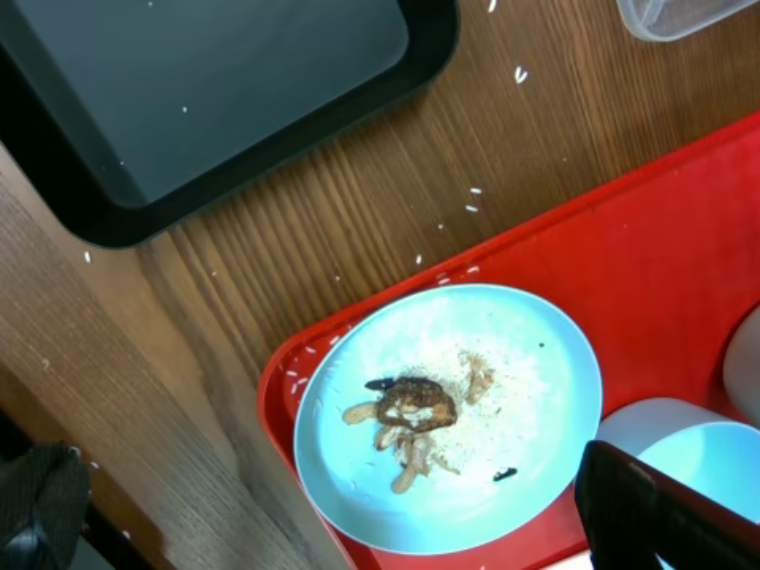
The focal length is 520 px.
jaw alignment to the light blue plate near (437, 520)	Right 69 mm, then down 213 mm
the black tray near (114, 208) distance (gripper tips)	200 mm
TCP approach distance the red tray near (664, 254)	210 mm
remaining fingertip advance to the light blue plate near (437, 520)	163 mm
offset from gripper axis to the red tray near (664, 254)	Right 196 mm, then down 44 mm
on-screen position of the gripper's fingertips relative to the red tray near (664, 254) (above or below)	Below
